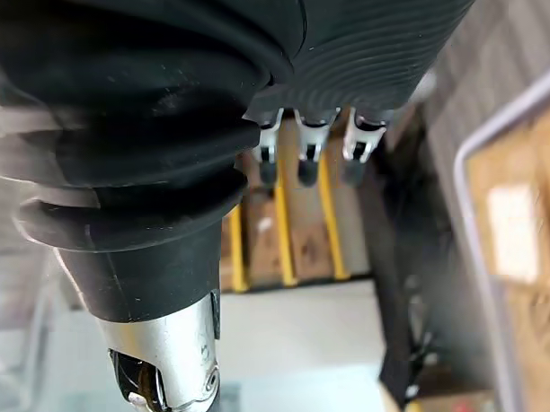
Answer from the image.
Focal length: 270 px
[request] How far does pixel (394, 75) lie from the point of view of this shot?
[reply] 73 millimetres.
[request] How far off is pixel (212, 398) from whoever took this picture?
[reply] 81 millimetres.
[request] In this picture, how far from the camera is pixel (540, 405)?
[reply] 376 millimetres.
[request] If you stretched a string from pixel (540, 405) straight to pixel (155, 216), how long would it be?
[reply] 598 millimetres.
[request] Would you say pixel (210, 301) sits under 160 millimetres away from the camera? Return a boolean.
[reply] True
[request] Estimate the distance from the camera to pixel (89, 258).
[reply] 60 millimetres.
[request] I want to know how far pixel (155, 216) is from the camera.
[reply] 55 millimetres.
